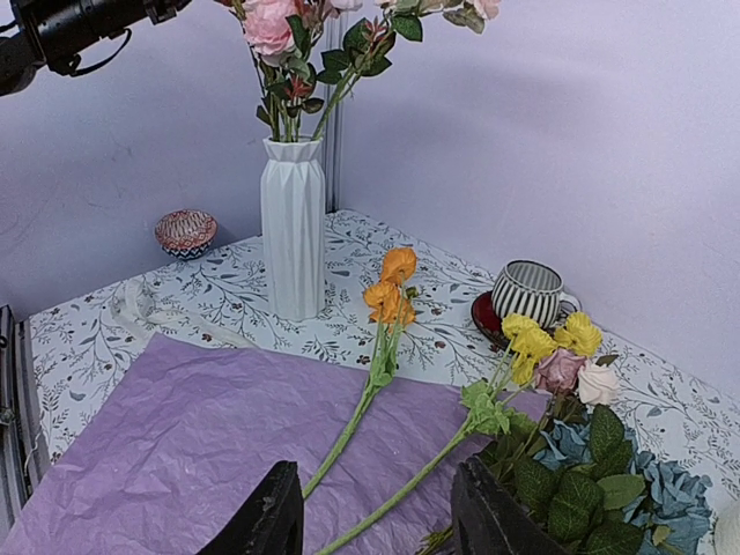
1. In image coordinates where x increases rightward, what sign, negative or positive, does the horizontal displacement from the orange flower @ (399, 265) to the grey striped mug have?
positive
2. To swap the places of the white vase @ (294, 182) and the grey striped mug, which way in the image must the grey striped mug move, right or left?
left
